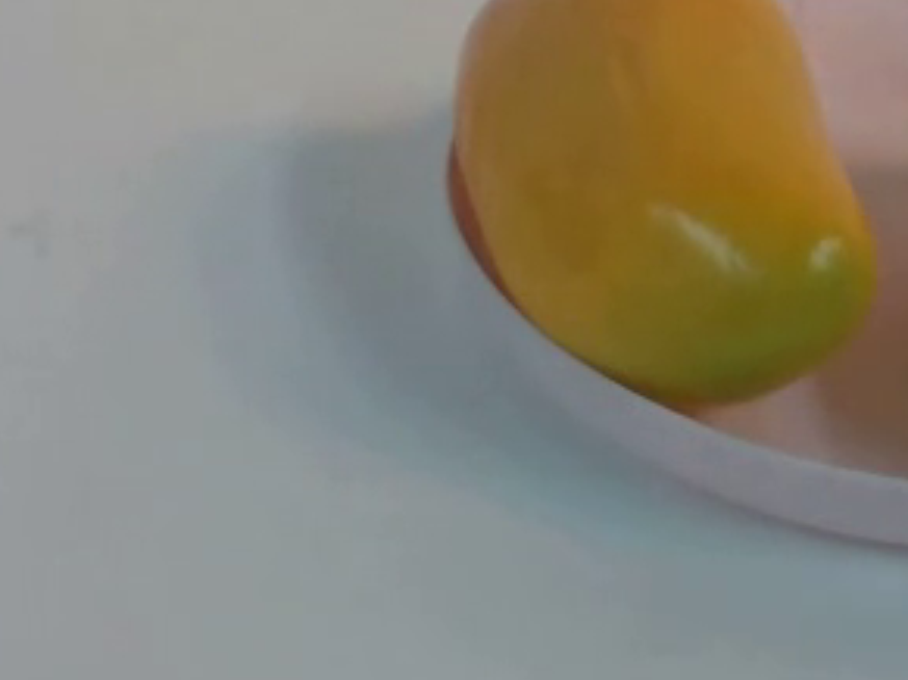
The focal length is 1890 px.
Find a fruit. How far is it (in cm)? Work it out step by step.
Position in the image: (653, 176)
Endpoints: (485, 236), (818, 112)
Size in the image = √((818 - 485)² + (236 - 112)²) = 355 px
Real size ≈ 6.2 cm
Depth = focal length · real size / size in the image = 1890 · 6.2 / 355 = 33.0 cm
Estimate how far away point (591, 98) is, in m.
0.326
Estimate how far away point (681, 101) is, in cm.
31.9
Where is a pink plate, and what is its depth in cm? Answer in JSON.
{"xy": [903, 441], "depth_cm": 34.8}
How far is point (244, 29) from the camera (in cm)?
45.2
